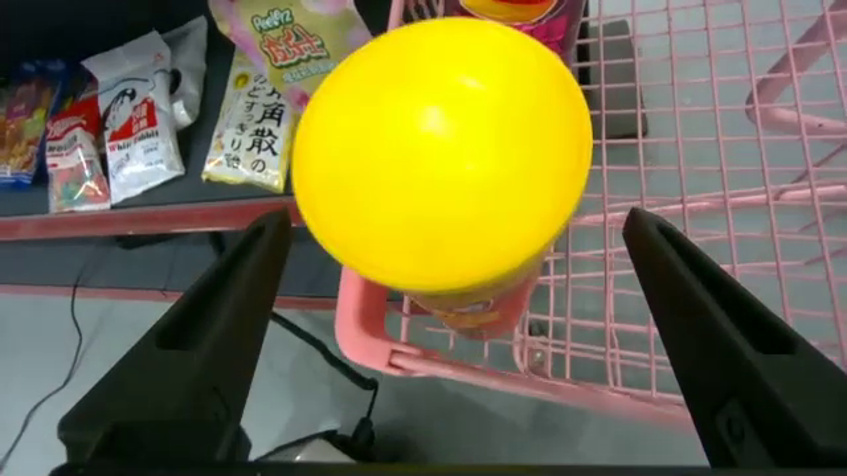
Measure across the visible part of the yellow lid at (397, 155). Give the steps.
Actual size ≈ 6.5 cm
Opposite edges: (293, 155), (590, 155)
Size in pixels = 590 − 293 = 297 px
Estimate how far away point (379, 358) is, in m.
0.184
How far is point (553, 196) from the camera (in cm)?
8.4
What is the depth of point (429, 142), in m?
0.084
